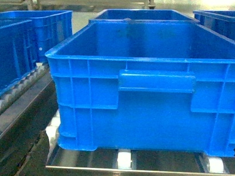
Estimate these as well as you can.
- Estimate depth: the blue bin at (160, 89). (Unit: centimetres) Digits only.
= 30.5
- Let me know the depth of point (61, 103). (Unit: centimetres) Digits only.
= 34.6
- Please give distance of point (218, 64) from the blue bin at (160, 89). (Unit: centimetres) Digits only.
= 8.3
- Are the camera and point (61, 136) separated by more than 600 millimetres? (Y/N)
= N.
